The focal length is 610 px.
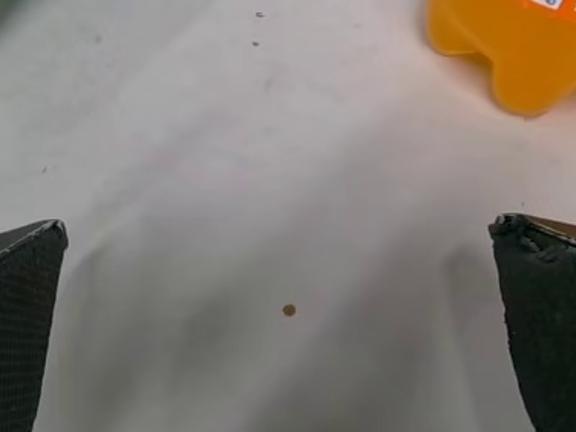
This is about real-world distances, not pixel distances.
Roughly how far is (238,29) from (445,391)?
9.9 cm

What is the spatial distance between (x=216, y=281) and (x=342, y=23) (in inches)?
3.17

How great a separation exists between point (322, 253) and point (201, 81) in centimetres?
5.3

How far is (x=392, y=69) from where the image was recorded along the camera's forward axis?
15.2cm

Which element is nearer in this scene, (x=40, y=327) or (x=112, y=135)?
(x=40, y=327)

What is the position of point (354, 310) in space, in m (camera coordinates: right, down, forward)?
(0.012, 0.017, 0.116)

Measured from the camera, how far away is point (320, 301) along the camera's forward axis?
0.117 meters

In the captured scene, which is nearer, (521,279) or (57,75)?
(521,279)

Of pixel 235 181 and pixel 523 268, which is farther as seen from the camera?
pixel 235 181

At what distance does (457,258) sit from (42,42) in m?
0.112

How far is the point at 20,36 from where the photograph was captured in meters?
0.148

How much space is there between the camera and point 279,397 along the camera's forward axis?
107mm

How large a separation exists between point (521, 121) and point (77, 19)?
114 millimetres

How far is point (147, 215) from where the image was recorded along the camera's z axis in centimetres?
12.3

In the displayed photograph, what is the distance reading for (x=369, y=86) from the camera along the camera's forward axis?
14.8cm

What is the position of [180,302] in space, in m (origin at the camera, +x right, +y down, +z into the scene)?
(-0.021, 0.016, 0.114)

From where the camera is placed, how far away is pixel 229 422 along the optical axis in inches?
4.08

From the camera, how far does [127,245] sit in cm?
11.9

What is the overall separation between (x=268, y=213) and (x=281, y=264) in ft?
0.039

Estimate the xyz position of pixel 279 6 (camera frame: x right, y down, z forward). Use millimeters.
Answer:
(-2, -56, 160)

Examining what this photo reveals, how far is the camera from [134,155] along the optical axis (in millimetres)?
131
